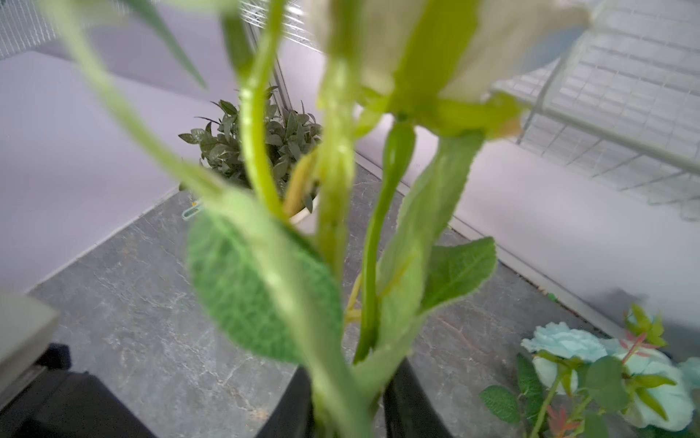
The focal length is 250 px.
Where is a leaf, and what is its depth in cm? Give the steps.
Location: (497, 397)
Edges: (494, 414), (511, 392)
Span in the image = √((511 − 494)² + (414 − 392)²) = 28 px
Real span ≈ 3.1 cm
Depth = focal length × real span ÷ span in the image = 250 × 3.1 ÷ 28 = 27.7 cm
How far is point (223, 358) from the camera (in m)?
0.338
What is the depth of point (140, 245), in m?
0.451
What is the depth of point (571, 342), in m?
0.261
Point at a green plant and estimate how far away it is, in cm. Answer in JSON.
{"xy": [292, 130], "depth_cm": 28.9}
